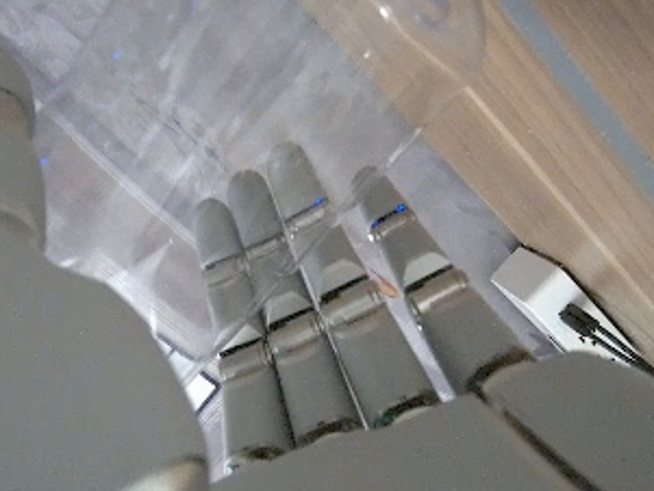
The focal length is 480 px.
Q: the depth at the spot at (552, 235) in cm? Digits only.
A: 43.5
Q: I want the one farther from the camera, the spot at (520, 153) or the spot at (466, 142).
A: spot at (466, 142)
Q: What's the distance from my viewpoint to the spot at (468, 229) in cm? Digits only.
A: 53.9
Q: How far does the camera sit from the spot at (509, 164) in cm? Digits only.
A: 37.2
